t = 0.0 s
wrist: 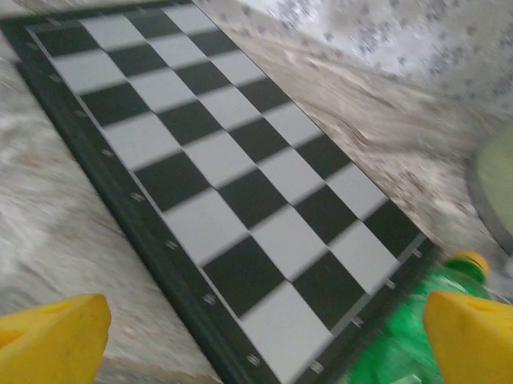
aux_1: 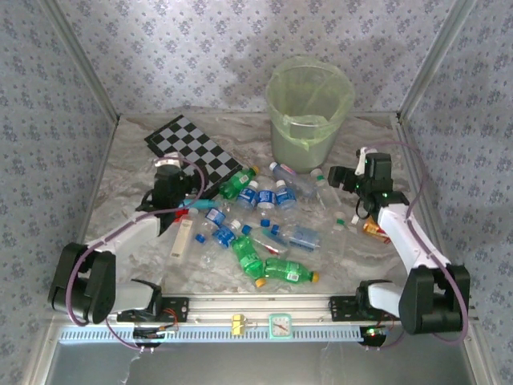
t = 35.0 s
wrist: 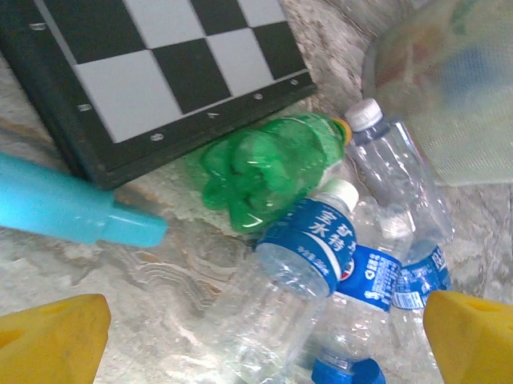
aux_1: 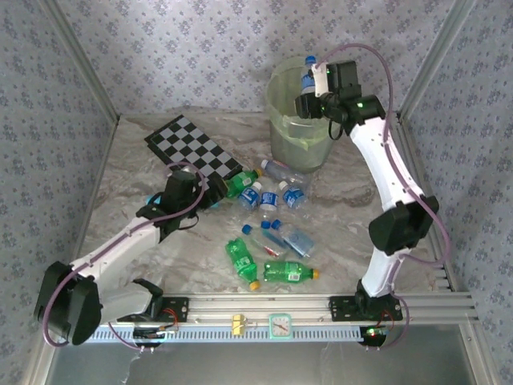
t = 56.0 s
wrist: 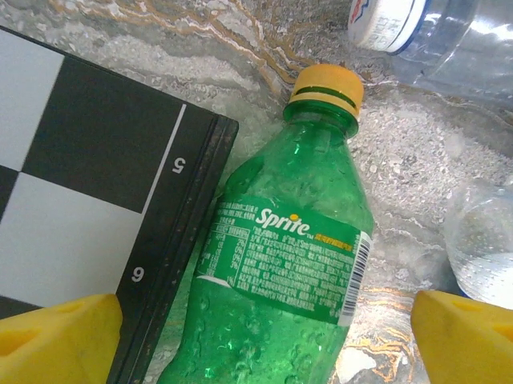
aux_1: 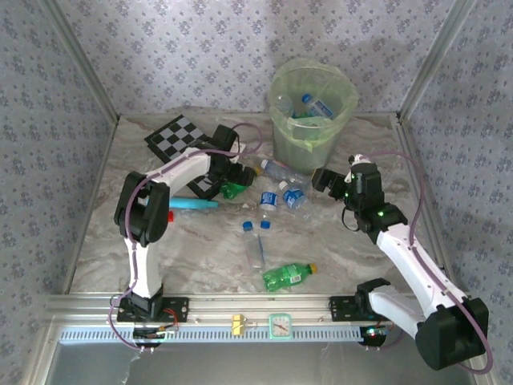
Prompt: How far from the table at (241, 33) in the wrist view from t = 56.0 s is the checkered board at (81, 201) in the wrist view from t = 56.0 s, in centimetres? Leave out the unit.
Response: 10.2

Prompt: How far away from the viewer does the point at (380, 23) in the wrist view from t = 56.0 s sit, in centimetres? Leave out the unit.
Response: 11.8

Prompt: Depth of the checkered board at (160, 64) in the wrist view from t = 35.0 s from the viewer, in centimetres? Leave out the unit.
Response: 17.5

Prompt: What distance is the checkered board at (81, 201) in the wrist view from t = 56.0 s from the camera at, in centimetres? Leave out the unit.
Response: 10.2

